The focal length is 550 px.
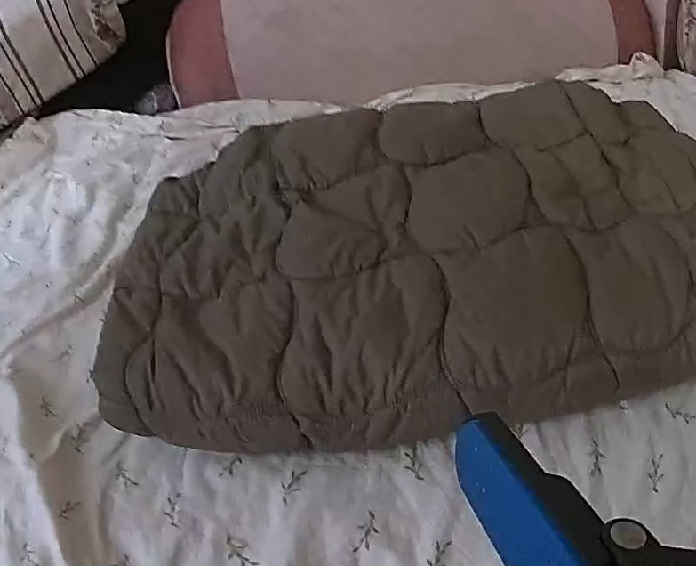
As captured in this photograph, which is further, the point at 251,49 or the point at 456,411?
the point at 251,49

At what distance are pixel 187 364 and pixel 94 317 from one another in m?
0.207

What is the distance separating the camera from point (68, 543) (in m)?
0.288

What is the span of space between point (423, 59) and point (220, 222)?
48.8 centimetres

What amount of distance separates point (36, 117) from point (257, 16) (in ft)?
1.302

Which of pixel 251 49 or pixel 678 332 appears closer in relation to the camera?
pixel 678 332

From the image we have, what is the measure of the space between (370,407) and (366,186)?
6.93 inches

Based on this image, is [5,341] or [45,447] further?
[5,341]

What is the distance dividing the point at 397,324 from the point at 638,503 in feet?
0.657

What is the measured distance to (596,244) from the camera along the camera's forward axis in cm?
35.8

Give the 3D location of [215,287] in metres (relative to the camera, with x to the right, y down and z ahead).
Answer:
(-0.093, 0.004, 0.378)

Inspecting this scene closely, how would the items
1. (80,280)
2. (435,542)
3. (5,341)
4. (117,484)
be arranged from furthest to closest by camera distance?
(80,280) > (5,341) > (117,484) > (435,542)

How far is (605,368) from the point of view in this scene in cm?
31.4

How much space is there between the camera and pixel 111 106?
80.4cm

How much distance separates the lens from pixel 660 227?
1.230ft

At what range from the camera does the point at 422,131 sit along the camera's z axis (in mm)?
450

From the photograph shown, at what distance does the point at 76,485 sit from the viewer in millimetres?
330

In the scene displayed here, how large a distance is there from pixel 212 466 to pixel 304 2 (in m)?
0.682

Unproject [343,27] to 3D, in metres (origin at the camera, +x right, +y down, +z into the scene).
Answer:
(0.006, -0.373, 0.746)

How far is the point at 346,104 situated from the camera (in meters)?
0.778

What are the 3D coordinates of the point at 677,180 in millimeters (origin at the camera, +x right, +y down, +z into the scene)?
(291, -81, 407)

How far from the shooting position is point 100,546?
0.972 ft

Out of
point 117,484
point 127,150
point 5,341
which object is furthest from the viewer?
point 127,150
